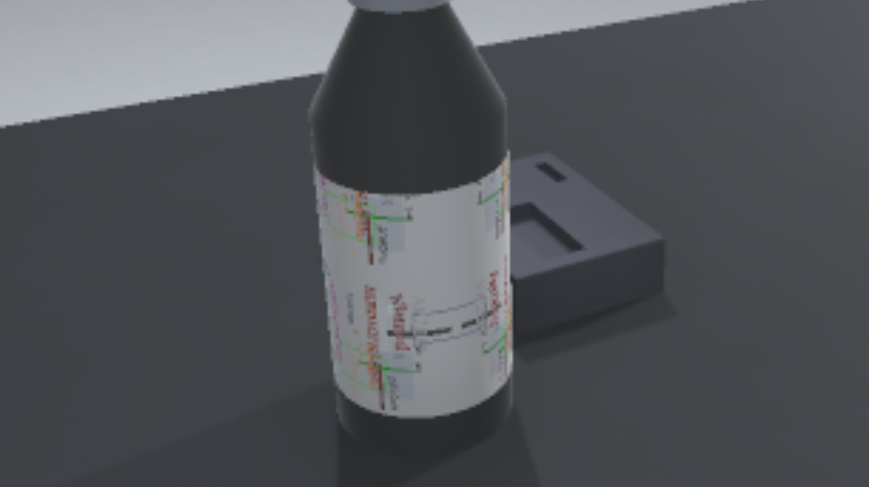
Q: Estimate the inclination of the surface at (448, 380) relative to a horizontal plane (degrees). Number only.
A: 90
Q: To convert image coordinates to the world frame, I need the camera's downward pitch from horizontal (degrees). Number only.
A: 29
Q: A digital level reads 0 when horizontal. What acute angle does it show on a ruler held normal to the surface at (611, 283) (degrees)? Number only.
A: 0
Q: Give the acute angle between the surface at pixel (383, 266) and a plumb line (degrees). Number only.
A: 0
